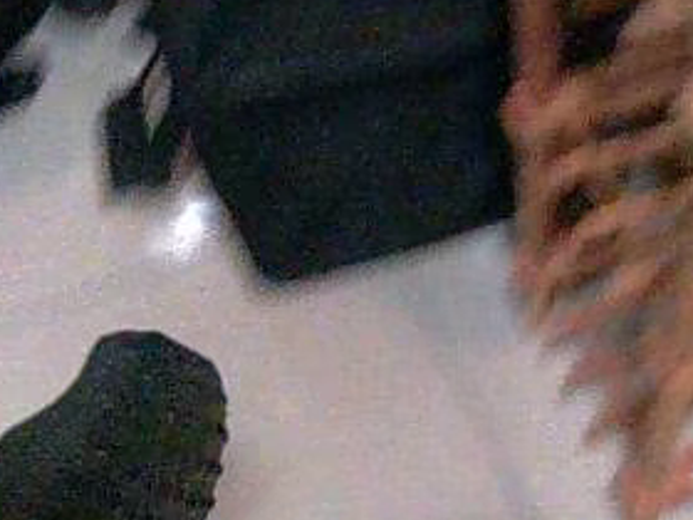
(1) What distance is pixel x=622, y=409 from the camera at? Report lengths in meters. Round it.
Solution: approximately 0.75 meters
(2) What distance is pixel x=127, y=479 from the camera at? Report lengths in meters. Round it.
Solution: approximately 0.08 meters
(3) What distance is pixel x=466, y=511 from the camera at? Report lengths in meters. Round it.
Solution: approximately 0.74 meters
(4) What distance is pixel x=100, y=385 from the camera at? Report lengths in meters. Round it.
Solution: approximately 0.09 meters
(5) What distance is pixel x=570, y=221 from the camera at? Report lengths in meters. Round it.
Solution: approximately 0.72 meters
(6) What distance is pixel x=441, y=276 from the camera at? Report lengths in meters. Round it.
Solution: approximately 0.87 meters
